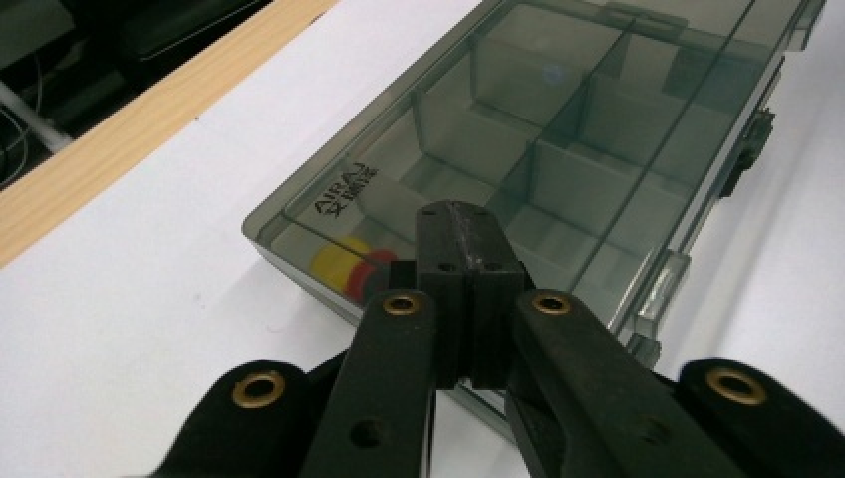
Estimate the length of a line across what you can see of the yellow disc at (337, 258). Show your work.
Physical size ≈ 2.0 cm
Endpoints: (323, 280), (352, 237)
Size in pixels = √((352 − 323)² + (280 − 237)²) = 52 px
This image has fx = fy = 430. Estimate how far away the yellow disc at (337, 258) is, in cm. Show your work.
Depth = focal length × physical size ÷ size in pixels = 430 × 2.0 ÷ 52 = 16.5 cm
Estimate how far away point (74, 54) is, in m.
1.559
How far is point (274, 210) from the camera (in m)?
0.171
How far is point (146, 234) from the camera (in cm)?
23.2
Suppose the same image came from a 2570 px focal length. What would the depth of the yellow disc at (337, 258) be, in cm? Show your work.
Depth = focal length × physical size ÷ size in pixels = 2570 × 2.0 ÷ 52 = 98.8 cm
